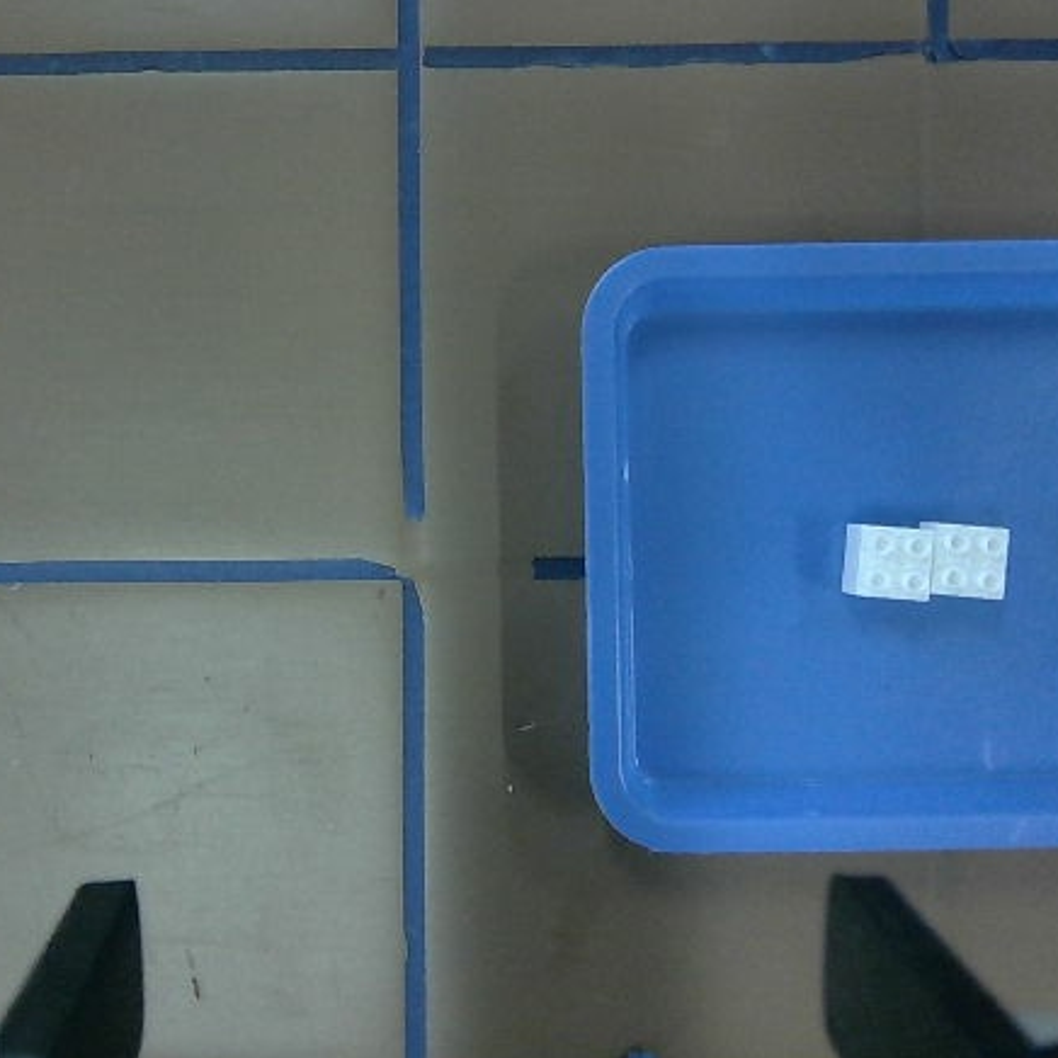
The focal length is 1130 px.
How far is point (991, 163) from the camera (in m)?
0.524
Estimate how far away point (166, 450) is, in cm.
53.0
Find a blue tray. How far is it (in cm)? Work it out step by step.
Pixel: (792, 391)
Endpoints: (876, 246), (886, 848)
Apparent span = √((886 − 876)² + (848 − 246)²) = 602 px
Real span ≈ 26.3 cm
Depth = focal length × real span ÷ apparent span = 1130 × 26.3 ÷ 602 = 49.4 cm
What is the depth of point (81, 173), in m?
0.533
